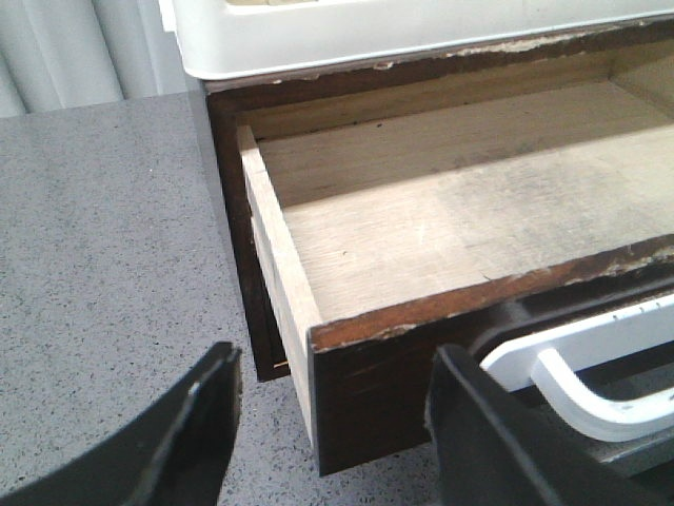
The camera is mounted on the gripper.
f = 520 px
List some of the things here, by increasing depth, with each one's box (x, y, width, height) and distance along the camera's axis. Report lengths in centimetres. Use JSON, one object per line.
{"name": "white plastic container", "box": [159, 0, 515, 80], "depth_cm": 22.2}
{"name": "dark wooden drawer cabinet", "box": [209, 18, 465, 455], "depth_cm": 30.6}
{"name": "white curtain", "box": [0, 0, 198, 117], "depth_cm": 66.4}

